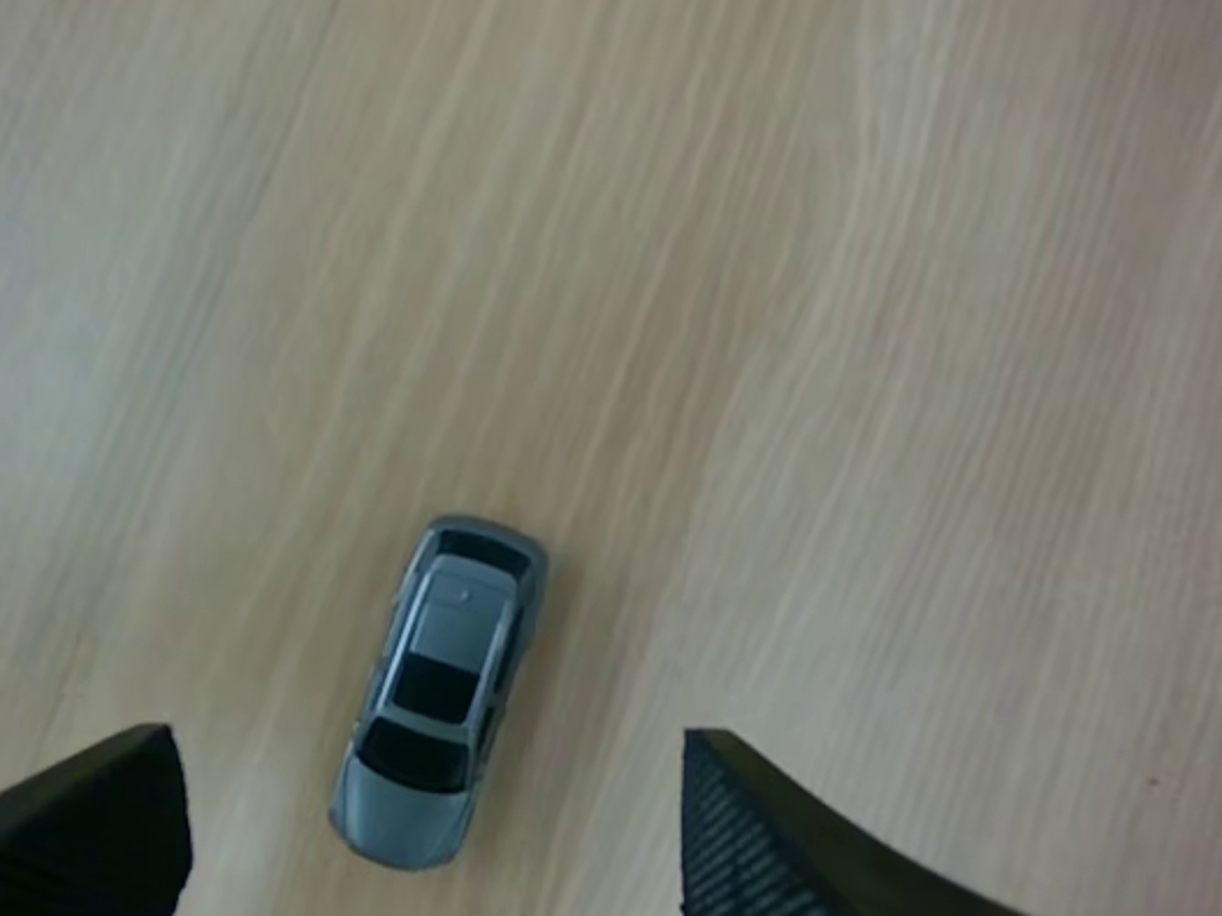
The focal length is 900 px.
Prompt: Could you check which is nearer to the camera, the table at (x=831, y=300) or the small grey-blue car?
Response: Looks like the small grey-blue car.

Prompt: Does the small grey-blue car surpass 40 millimetres in width? Reply YES or NO.
Response: NO

Prompt: Judging from the image, how far is the small grey-blue car at (x=437, y=682) from the table?
Response: 115 millimetres

Prompt: What is the real-world size of the small grey-blue car at its longest?
Response: around 67 millimetres

